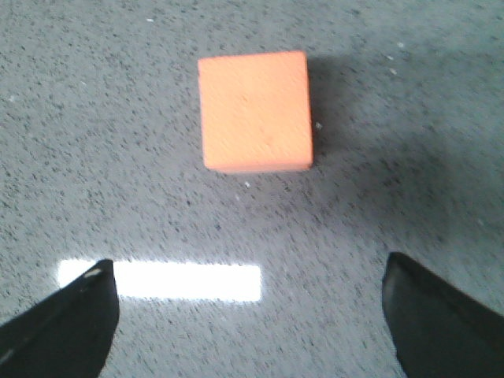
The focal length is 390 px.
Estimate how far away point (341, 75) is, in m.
0.27
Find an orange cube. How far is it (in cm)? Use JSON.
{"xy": [256, 127], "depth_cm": 21.2}
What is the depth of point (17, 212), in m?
0.29
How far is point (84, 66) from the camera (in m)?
0.29
